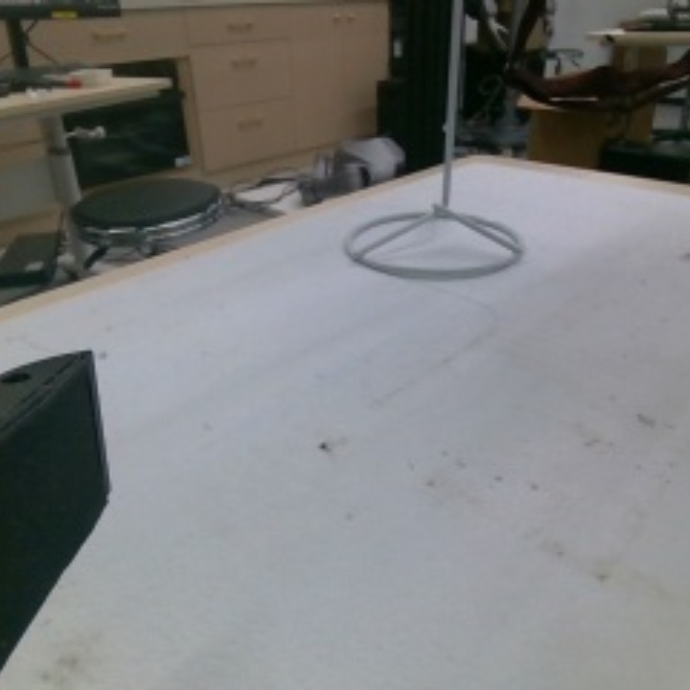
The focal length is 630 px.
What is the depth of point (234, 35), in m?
2.812
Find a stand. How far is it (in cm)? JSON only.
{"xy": [481, 225], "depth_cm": 52.0}
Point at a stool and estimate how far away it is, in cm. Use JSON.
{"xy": [142, 211], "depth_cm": 127.1}
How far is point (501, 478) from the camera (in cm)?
25.5
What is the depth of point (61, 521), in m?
0.075
